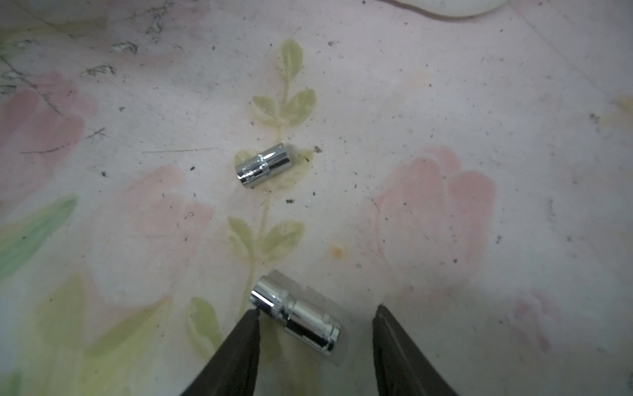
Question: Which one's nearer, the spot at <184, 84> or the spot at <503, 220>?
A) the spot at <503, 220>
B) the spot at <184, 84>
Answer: A)

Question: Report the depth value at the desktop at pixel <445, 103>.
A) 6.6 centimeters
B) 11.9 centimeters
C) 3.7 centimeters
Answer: B)

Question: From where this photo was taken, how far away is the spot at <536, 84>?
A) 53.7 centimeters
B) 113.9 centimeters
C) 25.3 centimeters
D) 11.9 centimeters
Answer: D)

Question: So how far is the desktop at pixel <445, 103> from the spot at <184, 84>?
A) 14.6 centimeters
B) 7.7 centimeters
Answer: A)

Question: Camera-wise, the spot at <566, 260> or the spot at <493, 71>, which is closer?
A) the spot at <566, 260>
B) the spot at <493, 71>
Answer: A)

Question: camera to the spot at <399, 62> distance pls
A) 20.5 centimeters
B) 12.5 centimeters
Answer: B)

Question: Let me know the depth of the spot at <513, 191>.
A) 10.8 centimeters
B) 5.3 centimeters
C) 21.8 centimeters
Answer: A)

